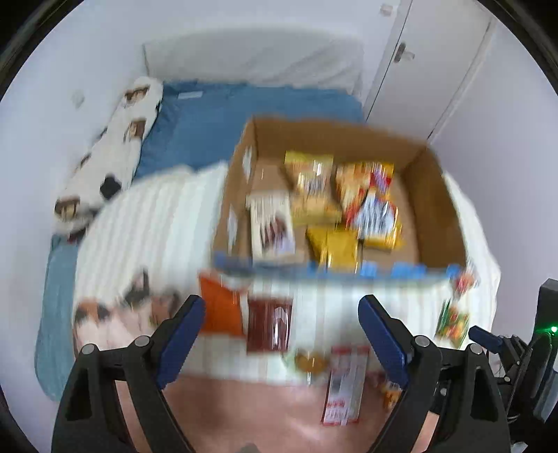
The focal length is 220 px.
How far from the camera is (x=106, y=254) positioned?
0.989 feet

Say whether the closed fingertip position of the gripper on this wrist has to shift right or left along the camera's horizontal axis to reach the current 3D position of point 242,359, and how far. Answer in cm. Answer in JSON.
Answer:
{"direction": "left", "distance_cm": 5.2}

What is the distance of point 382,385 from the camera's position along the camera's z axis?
24.7 centimetres

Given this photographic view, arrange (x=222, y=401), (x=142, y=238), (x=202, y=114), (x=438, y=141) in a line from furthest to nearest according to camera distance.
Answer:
1. (x=438, y=141)
2. (x=202, y=114)
3. (x=142, y=238)
4. (x=222, y=401)

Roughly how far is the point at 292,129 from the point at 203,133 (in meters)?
0.804

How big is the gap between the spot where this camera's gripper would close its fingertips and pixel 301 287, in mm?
179

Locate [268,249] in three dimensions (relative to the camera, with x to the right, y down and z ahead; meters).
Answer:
(-0.017, 0.014, 0.297)

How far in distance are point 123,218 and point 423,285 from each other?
55.7cm

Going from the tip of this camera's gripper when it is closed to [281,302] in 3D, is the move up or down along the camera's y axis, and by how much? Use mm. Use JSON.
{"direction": "down", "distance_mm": 55}

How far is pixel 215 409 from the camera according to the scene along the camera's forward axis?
8.93 inches

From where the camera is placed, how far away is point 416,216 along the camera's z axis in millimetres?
344

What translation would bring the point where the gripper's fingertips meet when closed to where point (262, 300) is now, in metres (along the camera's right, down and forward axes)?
(-0.024, 0.052, 0.163)

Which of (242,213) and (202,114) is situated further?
(202,114)

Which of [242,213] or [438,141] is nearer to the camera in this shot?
[242,213]

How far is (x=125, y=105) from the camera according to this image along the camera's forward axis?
0.805 meters

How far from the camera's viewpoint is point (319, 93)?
113.8cm

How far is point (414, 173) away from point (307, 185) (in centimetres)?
22.8

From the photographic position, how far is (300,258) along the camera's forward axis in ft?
1.024

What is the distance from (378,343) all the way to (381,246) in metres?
0.265

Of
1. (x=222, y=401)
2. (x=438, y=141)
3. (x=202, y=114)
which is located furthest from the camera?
(x=438, y=141)

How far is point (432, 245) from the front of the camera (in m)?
0.293

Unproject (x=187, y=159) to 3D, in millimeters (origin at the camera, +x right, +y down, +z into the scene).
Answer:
(-415, -356, 850)

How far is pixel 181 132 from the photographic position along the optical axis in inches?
36.34

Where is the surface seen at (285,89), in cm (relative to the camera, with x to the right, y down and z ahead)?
(3.4, -95.8, 112.5)

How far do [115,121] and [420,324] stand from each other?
1.447 m

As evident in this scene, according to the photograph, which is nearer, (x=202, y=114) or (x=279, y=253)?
(x=279, y=253)

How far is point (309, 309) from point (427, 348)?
24.0 cm
